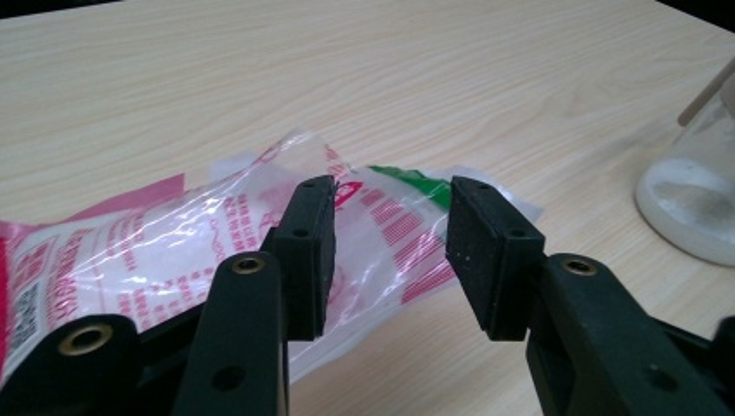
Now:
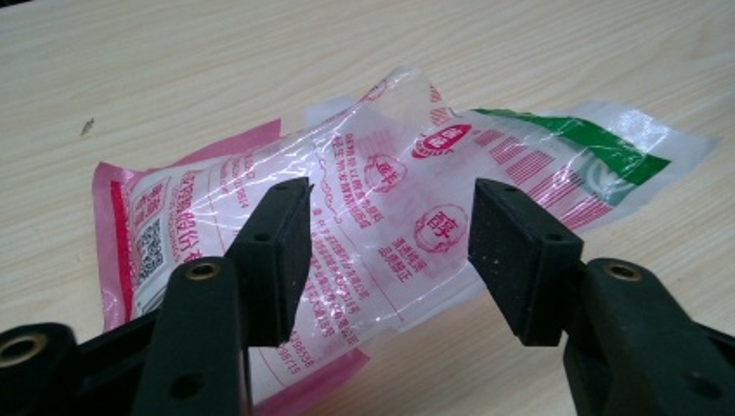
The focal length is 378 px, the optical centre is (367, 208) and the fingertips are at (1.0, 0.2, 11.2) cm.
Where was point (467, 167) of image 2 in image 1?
[352, 225]
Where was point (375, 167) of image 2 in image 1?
[270, 224]
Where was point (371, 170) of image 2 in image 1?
[266, 227]
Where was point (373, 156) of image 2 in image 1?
[269, 213]
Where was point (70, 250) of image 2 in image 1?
out of view
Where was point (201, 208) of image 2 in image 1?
[84, 273]
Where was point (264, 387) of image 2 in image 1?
out of view
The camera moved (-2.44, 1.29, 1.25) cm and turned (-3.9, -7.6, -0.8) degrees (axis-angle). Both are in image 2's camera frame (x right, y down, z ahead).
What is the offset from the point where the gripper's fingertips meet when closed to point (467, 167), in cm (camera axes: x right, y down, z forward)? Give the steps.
Same point in image 1: (352, 225)
Lens distortion: small
Corrected for the turn = (352, 225) rotated by (3.9, 7.6, 0.8) degrees = (402, 199)
Parallax in x = 402 − 467 = -65 px
Pixels from centre = 402 − 367 = 35 px
Depth = (focal length × move right − pixels from centre × move ahead) / parallax = (378 × (-2.44) − 35 × 1.25) / (-65) = (-922.32 − 43.75) / (-65) = -966.07 / (-65) = 14.9 cm
Right of the camera = (x − centre x) × depth / focal length = (467 − 367) × 14.9 / 378 = 3.9 cm
Down from the camera = (y − centre y) × depth / focal length = (167 − 208) × 14.9 / 378 = -1.6 cm
From the fingertips = (right, down, depth) − fingertips = (3.9, -1.6, 14.9) − (1.0, 0.2, 11.2) = (2.9, -1.8, 3.7) cm
Would the fingertips close on that exact spot? no
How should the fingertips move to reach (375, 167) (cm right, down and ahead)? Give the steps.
Same point in image 1: (270, 224)
Lens distortion: small
Corrected for the turn = (270, 224) rotated by (3.9, 7.6, 0.8) degrees = (322, 197)
Parallax in x = 322 − 375 = -53 px
Pixels from centre = 322 − 367 = -45 px
Depth = (focal length × move right − pixels from centre × move ahead) / parallax = (378 × (-2.44) − (-45) × 1.25) / (-53) = (-922.32 − (-56.25)) / (-53) = -866.07 / (-53) = 16.3 cm
Right of the camera = (x − centre x) × depth / focal length = (375 − 367) × 16.3 / 378 = 0.3 cm
Down from the camera = (y − centre y) × depth / focal length = (167 − 208) × 16.3 / 378 = -1.8 cm
From the fingertips = (right, down, depth) − fingertips = (0.3, -1.8, 16.3) − (1.0, 0.2, 11.2) = (-0.7, -2.0, 5.1) cm
Would the fingertips close on that exact spot? no
